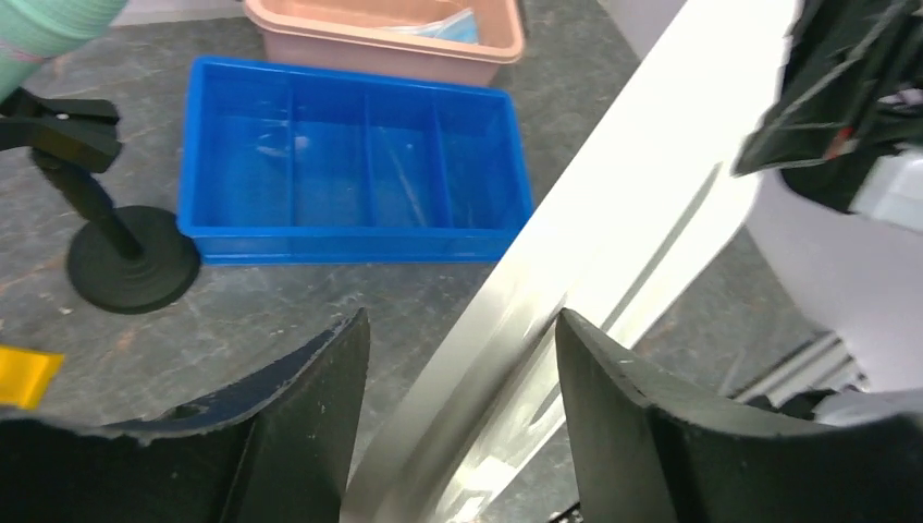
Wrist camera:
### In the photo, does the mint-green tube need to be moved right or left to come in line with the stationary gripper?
Right.

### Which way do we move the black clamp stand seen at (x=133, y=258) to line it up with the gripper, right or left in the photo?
Right.

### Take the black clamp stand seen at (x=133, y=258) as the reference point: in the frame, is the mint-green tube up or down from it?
Up.

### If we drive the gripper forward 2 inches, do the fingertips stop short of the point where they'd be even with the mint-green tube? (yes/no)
Yes.

